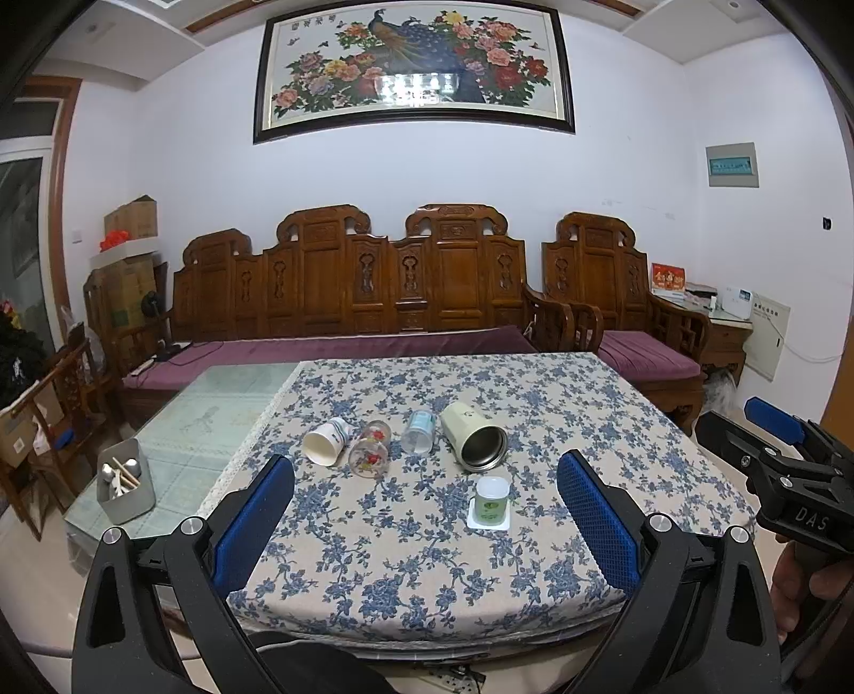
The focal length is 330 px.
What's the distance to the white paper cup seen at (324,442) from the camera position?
0.551 m
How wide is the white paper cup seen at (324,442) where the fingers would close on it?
0.064 m
